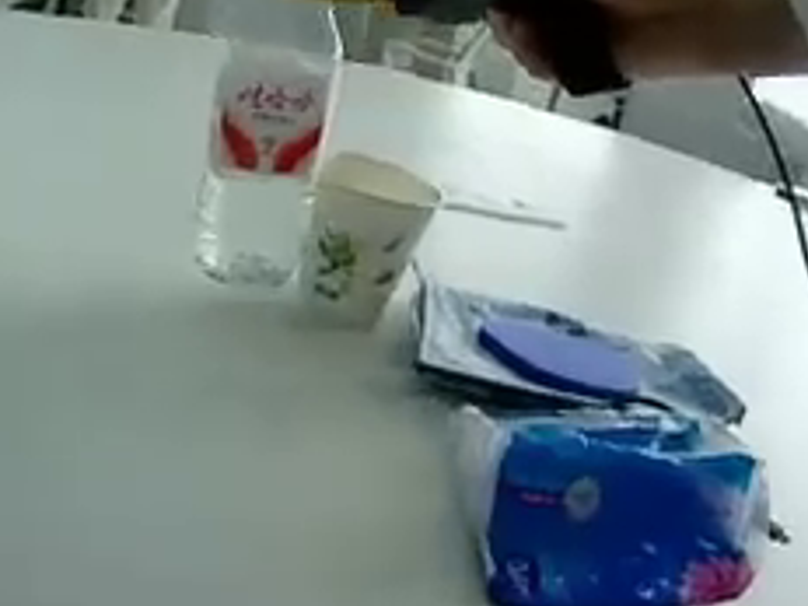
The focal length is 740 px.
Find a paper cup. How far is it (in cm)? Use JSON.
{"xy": [369, 204], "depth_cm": 37.9}
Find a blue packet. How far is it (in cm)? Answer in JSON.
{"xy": [610, 513], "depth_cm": 29.4}
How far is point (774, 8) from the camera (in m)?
0.299
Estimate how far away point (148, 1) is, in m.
2.527
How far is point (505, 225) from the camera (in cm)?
65.5
